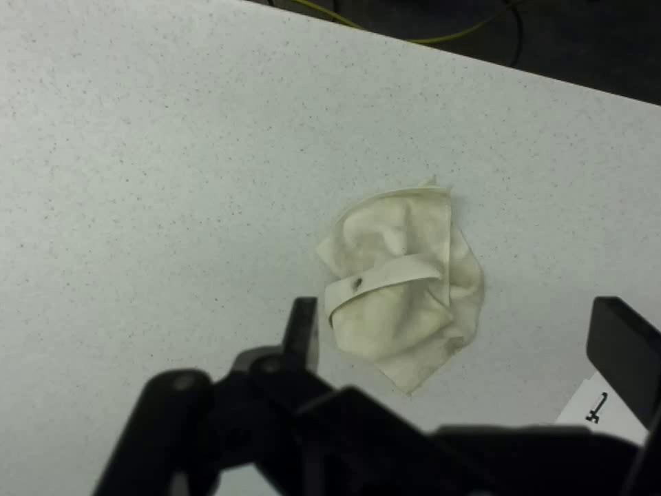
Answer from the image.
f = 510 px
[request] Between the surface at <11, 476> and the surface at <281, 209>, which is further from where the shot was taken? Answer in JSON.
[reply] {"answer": "surface at <11, 476>"}
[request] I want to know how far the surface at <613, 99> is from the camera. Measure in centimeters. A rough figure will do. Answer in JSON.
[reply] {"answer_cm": 47}
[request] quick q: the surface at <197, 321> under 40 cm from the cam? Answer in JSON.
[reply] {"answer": false}
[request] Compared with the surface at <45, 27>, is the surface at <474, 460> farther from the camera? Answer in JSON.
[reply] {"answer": false}
